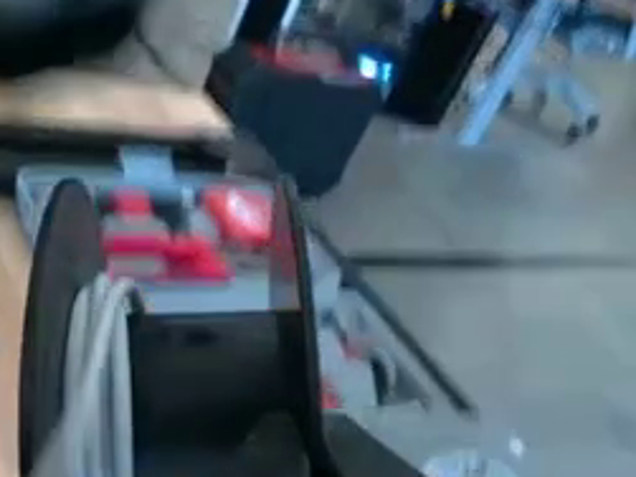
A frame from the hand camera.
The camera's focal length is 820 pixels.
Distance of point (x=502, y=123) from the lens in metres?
3.94 meters
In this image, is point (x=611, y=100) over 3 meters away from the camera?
yep
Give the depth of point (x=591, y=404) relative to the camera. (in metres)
2.24 meters
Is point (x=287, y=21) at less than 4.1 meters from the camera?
yep
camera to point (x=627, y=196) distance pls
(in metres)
3.76 meters
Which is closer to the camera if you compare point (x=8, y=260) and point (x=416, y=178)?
point (x=8, y=260)
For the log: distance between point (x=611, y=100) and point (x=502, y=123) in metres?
1.37 meters
